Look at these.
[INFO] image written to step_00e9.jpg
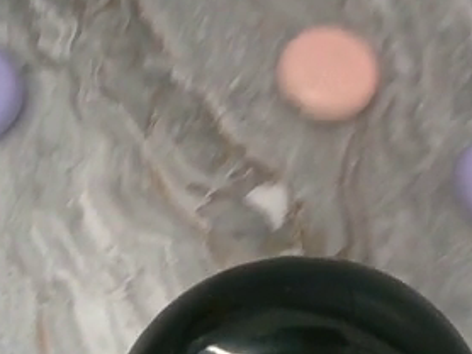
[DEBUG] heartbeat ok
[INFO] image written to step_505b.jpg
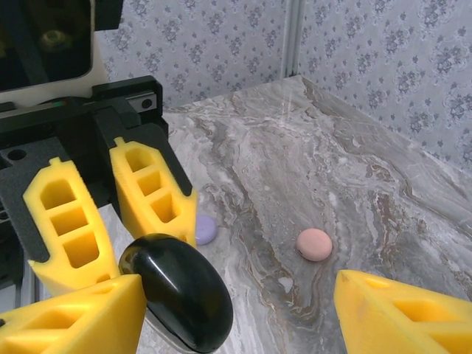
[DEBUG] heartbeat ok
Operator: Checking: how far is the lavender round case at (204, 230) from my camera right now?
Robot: 426 mm.
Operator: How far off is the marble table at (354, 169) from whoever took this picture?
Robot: 544 mm.
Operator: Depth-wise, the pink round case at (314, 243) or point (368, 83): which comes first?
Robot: The pink round case at (314, 243).
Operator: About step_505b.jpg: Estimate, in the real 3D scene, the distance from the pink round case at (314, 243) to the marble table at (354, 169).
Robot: 209 mm.
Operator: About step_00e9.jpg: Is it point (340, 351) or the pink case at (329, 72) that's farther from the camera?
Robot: The pink case at (329, 72).
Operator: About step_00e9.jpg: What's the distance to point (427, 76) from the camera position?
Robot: 340 mm.
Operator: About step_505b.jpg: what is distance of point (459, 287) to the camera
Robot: 372 mm.
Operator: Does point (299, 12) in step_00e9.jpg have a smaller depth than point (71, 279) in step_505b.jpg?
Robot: No.
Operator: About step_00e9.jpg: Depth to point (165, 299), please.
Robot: 288 mm.
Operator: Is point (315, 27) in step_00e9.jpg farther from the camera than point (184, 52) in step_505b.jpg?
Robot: No.
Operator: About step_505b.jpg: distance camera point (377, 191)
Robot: 501 mm.
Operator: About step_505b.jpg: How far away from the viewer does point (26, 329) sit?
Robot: 61 mm.
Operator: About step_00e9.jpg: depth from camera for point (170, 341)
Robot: 77 mm.
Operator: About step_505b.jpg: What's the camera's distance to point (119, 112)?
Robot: 133 mm.
